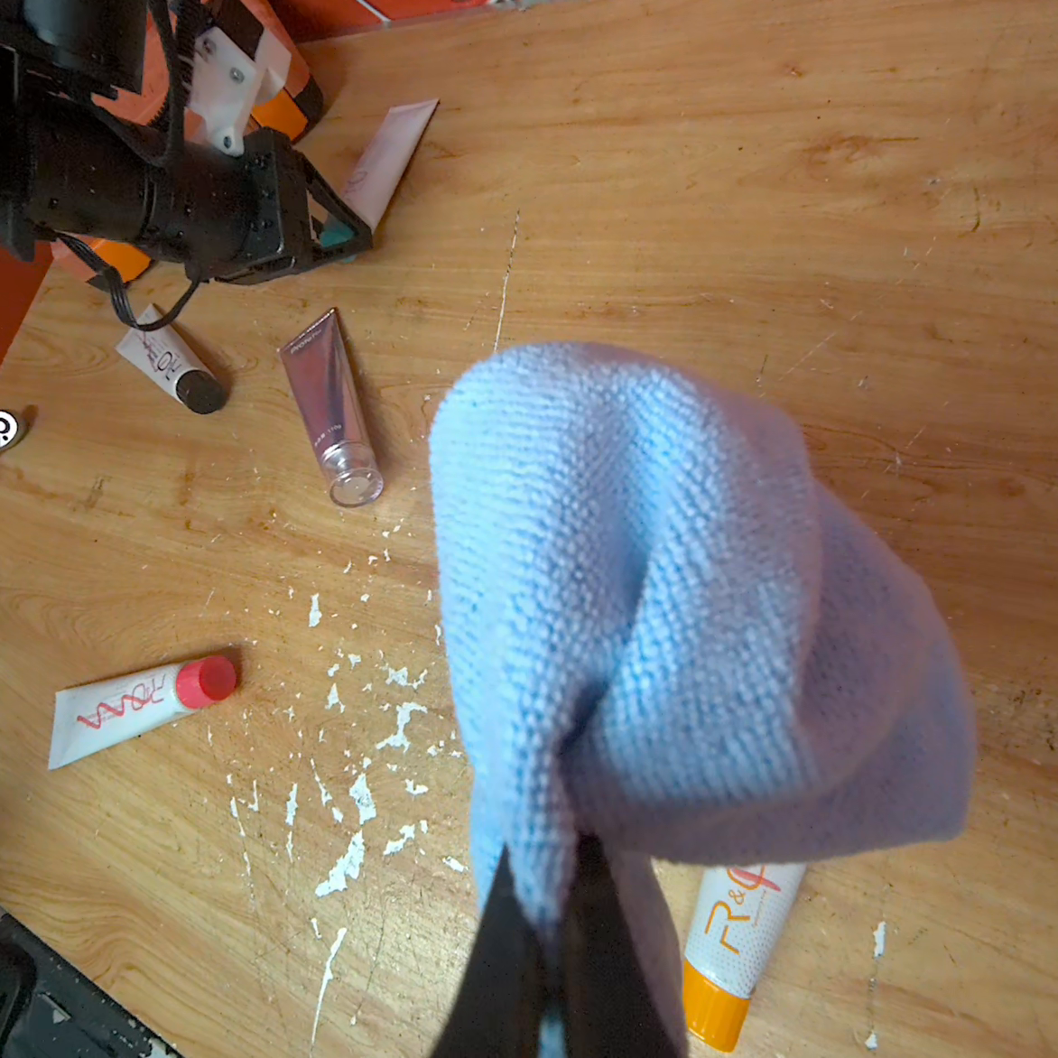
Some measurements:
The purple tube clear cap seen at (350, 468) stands 25 mm high.
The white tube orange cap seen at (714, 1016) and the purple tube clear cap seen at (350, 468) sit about 316 mm from each other.
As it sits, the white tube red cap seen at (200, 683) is 30 mm tall.
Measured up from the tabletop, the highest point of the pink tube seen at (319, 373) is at 25 mm.
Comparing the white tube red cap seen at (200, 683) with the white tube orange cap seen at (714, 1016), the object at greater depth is the white tube red cap.
